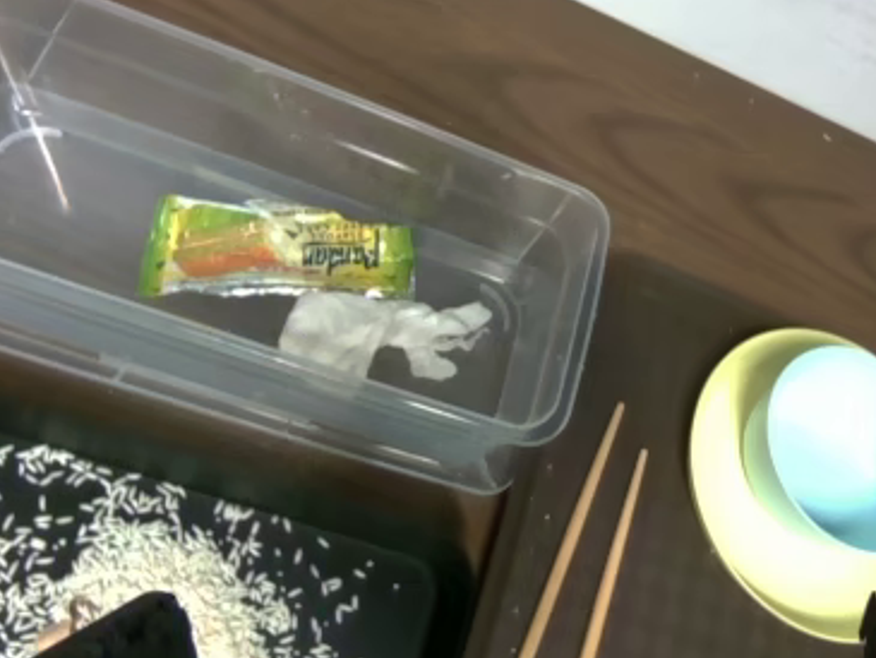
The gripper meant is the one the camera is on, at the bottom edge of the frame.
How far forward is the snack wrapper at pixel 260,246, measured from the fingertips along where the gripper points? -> 32.1 cm.
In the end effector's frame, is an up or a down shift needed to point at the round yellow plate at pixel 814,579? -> Down.
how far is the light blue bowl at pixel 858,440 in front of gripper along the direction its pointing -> 33.5 cm.
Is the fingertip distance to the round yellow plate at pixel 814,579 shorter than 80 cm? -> Yep.
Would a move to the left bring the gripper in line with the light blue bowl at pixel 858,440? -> Nope.
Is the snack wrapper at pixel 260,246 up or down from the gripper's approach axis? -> Down.
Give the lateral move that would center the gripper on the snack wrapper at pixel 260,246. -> Left: 13.8 cm.
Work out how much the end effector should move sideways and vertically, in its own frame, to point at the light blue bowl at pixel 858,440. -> Right: 20.5 cm and down: 18.6 cm.
